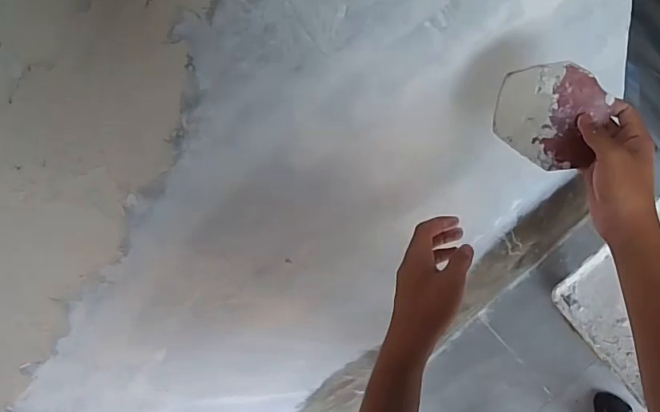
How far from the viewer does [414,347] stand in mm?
391

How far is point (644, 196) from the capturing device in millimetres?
332

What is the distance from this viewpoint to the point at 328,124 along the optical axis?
432 millimetres

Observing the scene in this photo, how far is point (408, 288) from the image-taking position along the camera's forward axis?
42.2 centimetres

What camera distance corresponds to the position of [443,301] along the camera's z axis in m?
0.400

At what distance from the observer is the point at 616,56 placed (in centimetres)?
60.9

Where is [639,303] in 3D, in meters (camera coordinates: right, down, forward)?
(0.240, 0.080, 0.328)

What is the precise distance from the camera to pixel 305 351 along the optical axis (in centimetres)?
77.7

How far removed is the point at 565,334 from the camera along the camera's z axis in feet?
3.691

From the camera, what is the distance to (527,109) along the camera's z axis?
0.407m
